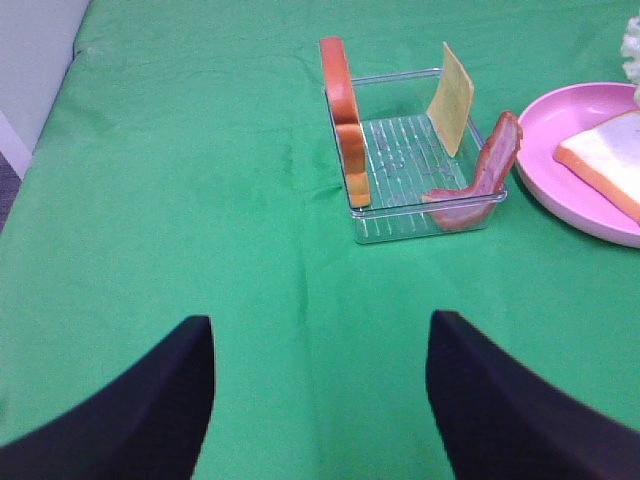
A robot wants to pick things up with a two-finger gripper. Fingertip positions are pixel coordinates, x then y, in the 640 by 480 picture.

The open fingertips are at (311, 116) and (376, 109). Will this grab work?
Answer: Yes

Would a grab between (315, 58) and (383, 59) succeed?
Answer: No

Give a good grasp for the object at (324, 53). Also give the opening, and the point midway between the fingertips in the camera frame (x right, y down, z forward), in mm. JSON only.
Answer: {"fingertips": [[418, 139], [527, 148]], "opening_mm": 90, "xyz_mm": [132, -64, 426]}

